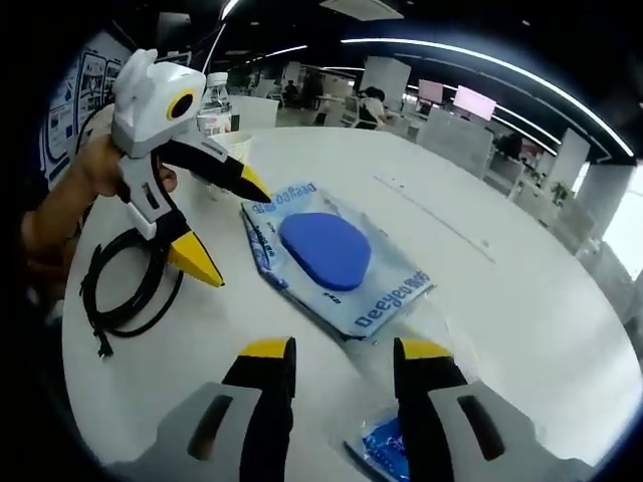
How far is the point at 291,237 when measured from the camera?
0.205 metres

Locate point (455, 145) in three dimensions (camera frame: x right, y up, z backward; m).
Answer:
(0.790, 0.687, -1.192)

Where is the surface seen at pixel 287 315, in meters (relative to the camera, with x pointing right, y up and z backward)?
(-0.042, -0.057, -0.161)

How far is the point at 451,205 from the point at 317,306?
0.376 m

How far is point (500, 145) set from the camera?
1851mm

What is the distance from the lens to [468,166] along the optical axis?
119.7 centimetres

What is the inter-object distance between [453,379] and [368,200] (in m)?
0.297

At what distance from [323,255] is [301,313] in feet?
0.188

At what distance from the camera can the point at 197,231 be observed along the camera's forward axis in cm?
20.8

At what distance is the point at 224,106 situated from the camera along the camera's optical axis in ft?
0.727

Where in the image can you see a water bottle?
[214, 104]

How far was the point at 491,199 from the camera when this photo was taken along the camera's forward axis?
546 millimetres

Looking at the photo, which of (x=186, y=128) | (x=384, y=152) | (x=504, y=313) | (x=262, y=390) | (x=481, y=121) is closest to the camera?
(x=262, y=390)

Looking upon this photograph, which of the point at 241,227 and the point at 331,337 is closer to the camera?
the point at 331,337

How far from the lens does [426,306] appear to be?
0.193 metres

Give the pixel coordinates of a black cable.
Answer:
(124, 291)

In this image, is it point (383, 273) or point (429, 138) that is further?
point (429, 138)

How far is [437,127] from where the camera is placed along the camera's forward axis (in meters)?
1.205

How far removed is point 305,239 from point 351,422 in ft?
0.542
